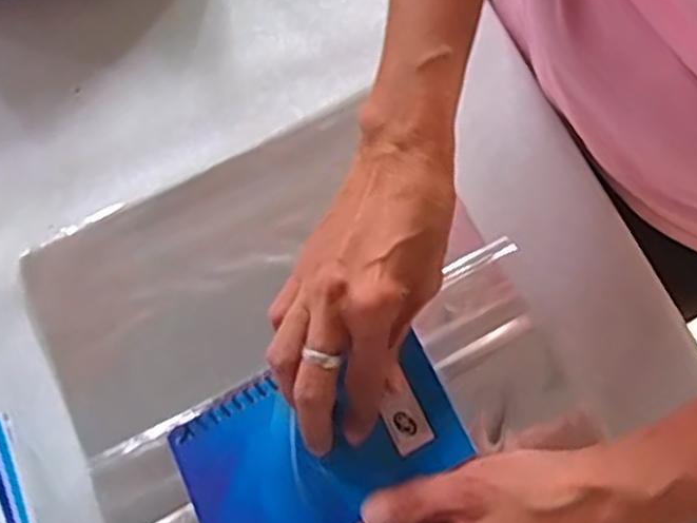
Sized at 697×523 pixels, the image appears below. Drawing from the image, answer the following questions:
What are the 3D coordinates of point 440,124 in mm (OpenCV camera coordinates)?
(45, -66, 345)

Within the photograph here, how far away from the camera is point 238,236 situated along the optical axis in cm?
47.4

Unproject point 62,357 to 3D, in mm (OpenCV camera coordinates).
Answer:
(-155, 48, 452)

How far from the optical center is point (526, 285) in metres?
0.46

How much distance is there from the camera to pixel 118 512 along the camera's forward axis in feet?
1.48

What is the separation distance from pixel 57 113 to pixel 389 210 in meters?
0.27

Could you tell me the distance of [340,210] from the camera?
0.37m

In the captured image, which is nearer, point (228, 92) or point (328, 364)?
point (328, 364)

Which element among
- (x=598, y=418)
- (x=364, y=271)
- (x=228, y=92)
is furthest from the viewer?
(x=228, y=92)

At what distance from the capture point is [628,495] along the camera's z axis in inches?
12.20

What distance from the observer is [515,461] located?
0.34 metres

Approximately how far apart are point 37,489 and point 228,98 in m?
0.25

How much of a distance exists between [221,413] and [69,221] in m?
0.17

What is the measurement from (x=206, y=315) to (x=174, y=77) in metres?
0.16

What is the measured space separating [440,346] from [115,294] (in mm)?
193

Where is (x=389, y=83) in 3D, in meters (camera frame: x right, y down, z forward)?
(0.021, -0.088, 0.355)

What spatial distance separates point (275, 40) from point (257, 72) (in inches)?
1.06

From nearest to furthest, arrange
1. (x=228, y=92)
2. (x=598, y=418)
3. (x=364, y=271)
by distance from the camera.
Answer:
(x=364, y=271) → (x=598, y=418) → (x=228, y=92)

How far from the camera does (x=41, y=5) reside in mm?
517

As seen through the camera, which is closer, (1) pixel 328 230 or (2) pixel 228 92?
(1) pixel 328 230

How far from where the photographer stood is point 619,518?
316 millimetres

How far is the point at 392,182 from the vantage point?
346 mm
